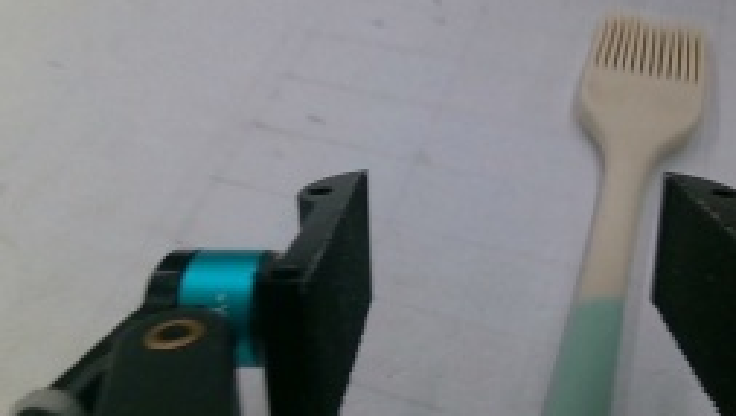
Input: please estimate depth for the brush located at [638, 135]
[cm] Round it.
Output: About 15cm from the camera.
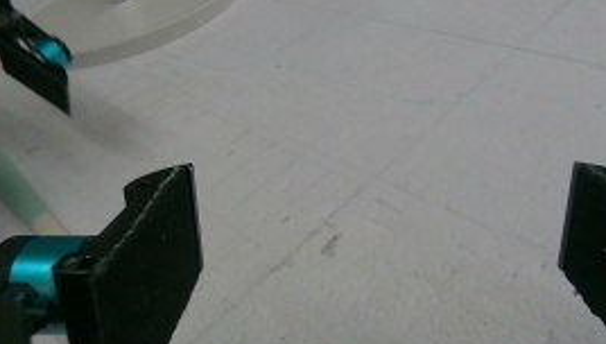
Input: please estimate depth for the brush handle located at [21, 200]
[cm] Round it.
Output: About 24cm from the camera.
